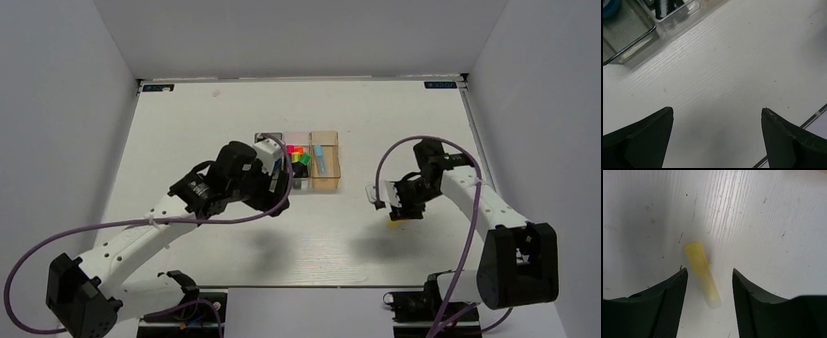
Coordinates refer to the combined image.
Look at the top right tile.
Operator: Check whether the spot at (x=626, y=156) lies at a greater depth than the dark grey bin at (x=620, y=43).
Robot: nope
Operator: Where along the depth axis is the spot at (x=645, y=53), counting from the camera (mm)?
Robot: roughly 282 mm
Operator: How far is the spot at (x=722, y=24) to the dark grey bin at (x=620, y=43) (mm)?
Robot: roughly 159 mm
Operator: Tell me the distance between the spot at (x=741, y=9) and the spot at (x=645, y=53). Use mm.
Robot: roughly 170 mm
Operator: In this picture, how far from the camera is the spot at (x=741, y=9) (mm)?
Robot: roughly 304 mm
Operator: How far is the spot at (x=733, y=152) from where the picture was taken (mm)?
Robot: roughly 314 mm
Operator: distance camera the spot at (x=672, y=22)
Use mm.
Robot: roughly 284 mm
Operator: The spot at (x=626, y=156) to the spot at (x=672, y=22), how far (mm)?
Robot: roughly 240 mm
